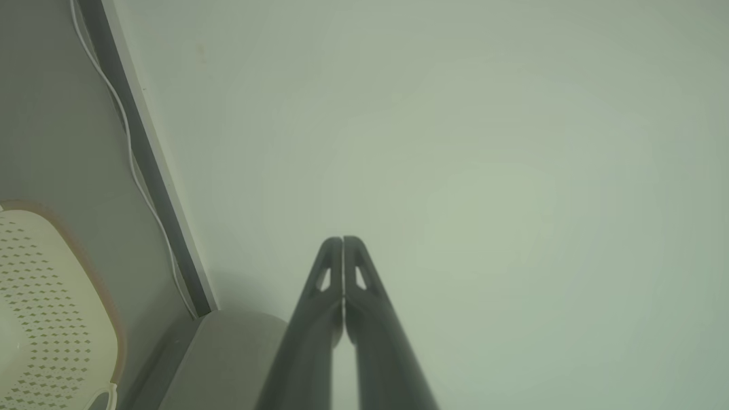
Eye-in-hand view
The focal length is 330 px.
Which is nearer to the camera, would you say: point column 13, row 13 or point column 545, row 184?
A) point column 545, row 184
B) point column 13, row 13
B
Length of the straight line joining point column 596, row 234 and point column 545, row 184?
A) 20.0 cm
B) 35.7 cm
A
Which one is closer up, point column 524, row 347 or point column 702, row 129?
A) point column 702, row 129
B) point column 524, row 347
A
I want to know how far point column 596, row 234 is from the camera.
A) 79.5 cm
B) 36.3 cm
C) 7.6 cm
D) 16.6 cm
A
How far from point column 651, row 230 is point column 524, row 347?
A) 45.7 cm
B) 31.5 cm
A
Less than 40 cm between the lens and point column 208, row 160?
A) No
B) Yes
A
